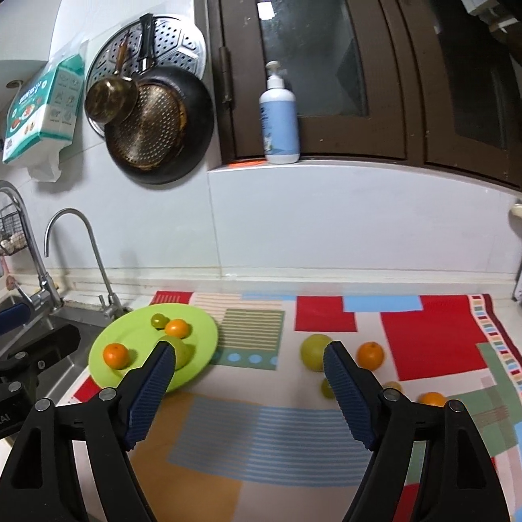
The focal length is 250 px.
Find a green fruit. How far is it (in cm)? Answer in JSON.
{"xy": [311, 352], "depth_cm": 29.7}
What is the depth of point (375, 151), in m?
0.381
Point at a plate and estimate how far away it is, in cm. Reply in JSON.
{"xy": [133, 330], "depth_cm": 40.8}
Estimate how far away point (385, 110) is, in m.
0.336
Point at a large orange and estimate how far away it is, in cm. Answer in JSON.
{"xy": [369, 355], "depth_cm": 28.6}
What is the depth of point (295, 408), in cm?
26.2
